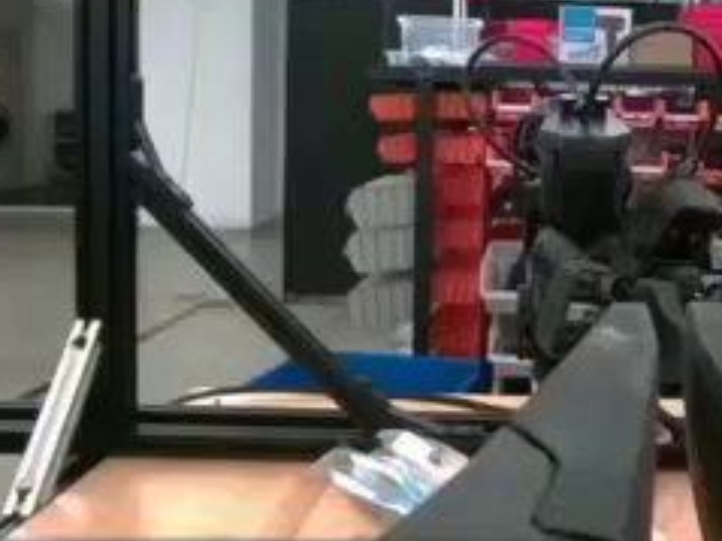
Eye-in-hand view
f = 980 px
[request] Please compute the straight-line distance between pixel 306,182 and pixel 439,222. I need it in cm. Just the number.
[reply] 198.6
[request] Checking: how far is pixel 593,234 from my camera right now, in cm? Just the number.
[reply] 64.2
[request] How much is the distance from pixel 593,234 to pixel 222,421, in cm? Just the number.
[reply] 36.7
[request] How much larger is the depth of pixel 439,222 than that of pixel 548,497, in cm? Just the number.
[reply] 281.3
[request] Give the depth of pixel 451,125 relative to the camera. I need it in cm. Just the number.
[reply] 283.7
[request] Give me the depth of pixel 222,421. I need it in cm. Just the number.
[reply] 85.3
